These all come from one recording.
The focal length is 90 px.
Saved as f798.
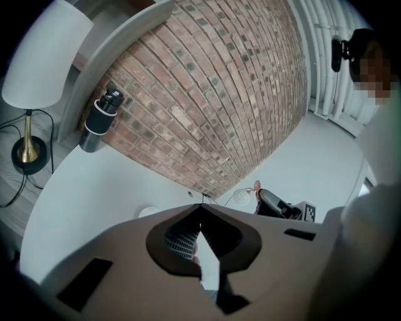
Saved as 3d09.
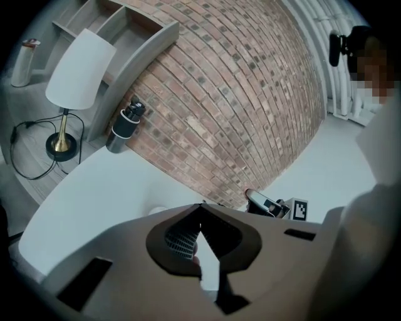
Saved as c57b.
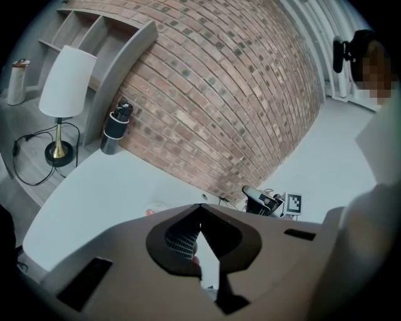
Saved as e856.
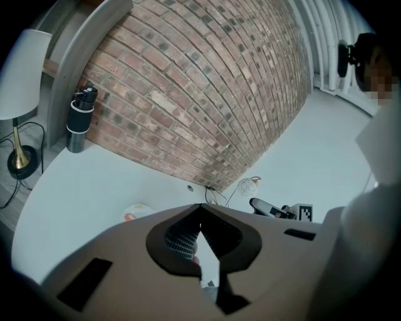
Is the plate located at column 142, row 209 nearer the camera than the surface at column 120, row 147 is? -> yes
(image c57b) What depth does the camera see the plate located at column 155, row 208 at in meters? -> approx. 0.361 meters
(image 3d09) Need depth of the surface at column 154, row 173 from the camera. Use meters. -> approx. 0.507 meters
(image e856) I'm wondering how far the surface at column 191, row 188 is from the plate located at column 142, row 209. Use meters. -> approx. 0.416 meters
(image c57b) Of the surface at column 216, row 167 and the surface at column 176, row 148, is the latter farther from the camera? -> no
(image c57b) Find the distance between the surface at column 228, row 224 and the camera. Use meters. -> approx. 0.065 meters
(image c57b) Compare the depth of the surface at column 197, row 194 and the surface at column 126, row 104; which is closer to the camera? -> the surface at column 126, row 104
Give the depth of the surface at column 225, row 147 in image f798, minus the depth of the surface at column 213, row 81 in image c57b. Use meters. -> 0.263 meters
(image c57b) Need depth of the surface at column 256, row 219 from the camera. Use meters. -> approx. 0.065 meters
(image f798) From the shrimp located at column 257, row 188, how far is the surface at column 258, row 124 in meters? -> approx. 0.606 meters
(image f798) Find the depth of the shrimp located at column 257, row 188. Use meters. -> approx. 0.248 meters
